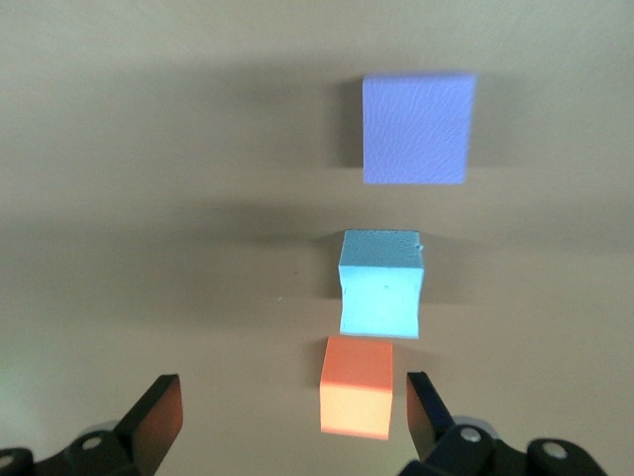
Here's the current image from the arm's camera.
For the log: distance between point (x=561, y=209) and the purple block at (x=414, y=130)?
They're about 5.8 inches apart.
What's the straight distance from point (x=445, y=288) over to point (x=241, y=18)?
Looks like 10.3 inches.
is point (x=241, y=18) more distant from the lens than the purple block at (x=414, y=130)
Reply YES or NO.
YES
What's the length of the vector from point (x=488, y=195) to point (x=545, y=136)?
Straight line: 2.1 inches.
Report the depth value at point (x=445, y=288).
I'd say 13.0 inches.
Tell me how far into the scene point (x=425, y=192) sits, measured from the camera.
Close to 11.6 inches.
